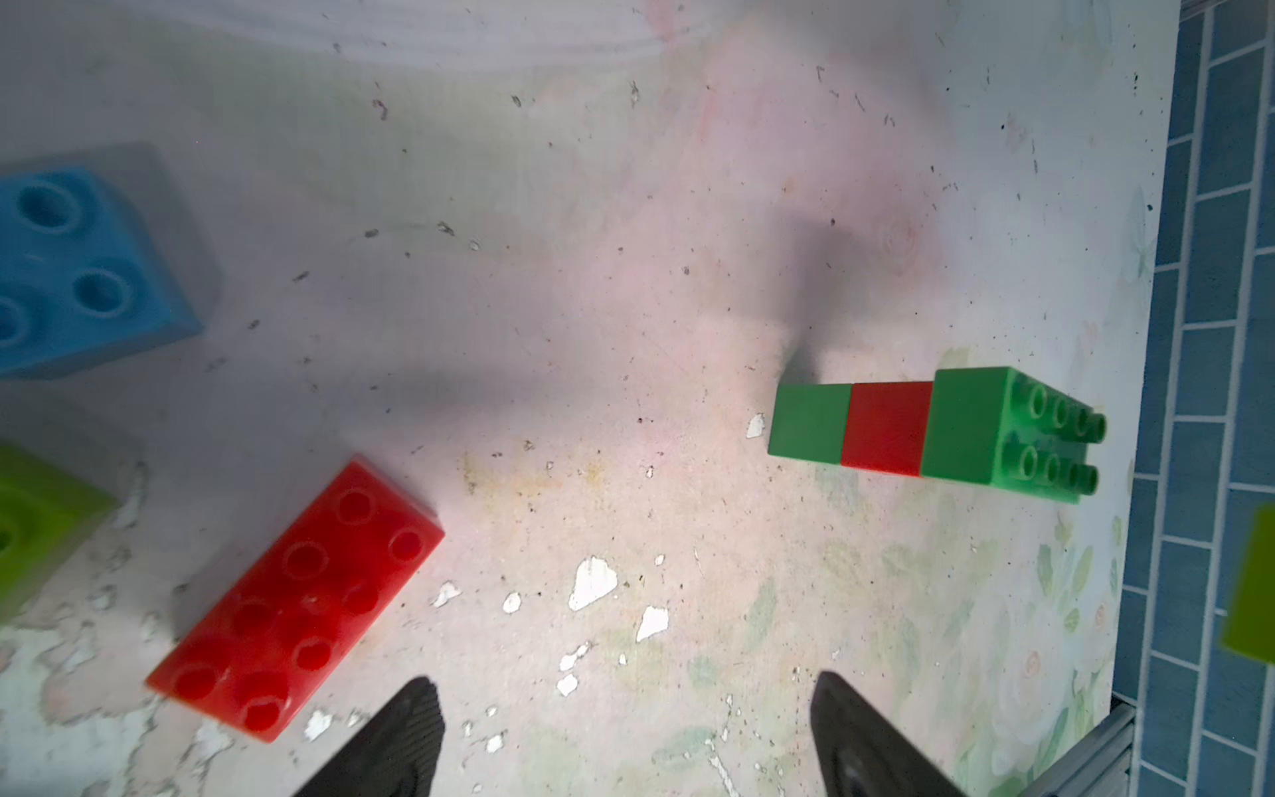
- the red oblong brick near (297, 601) width across: 3.1 centimeters
